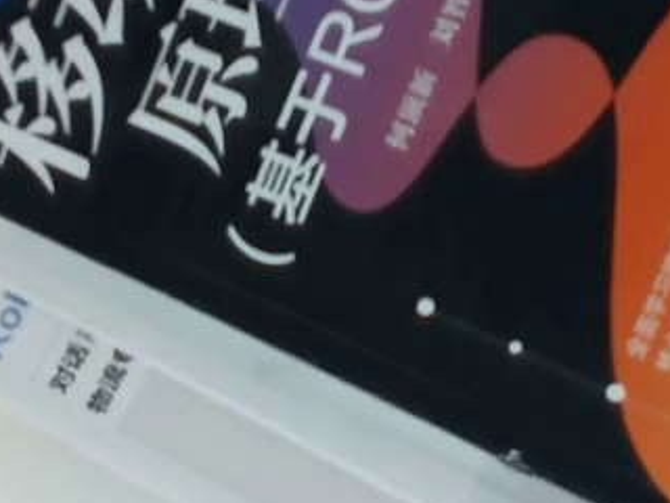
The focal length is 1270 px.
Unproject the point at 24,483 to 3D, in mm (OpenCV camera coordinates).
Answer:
(-70, 52, 292)

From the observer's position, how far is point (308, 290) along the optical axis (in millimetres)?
236

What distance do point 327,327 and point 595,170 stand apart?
0.057 metres

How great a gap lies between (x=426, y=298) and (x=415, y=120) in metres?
0.033

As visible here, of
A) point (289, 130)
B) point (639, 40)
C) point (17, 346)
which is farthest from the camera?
point (17, 346)

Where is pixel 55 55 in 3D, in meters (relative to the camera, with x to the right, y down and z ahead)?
(-0.056, -0.040, 0.262)

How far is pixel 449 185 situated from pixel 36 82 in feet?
0.301

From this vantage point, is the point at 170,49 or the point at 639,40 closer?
the point at 639,40

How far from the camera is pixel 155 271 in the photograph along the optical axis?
251mm

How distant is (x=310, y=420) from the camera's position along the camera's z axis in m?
0.251

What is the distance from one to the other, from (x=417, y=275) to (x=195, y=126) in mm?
54

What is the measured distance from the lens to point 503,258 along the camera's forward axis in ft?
0.729

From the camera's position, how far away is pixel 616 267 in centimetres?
21.5

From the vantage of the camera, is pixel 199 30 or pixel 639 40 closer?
pixel 639 40

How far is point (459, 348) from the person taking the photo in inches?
8.84

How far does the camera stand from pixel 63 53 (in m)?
0.261

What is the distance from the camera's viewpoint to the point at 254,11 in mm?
244

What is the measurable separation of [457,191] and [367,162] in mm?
18

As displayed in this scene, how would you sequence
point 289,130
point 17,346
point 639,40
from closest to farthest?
point 639,40 < point 289,130 < point 17,346

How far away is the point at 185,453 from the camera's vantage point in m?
0.271

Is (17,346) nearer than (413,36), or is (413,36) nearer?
(413,36)

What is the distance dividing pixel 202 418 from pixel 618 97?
11.2 cm

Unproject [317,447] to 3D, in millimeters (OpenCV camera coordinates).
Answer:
(-3, 39, 252)
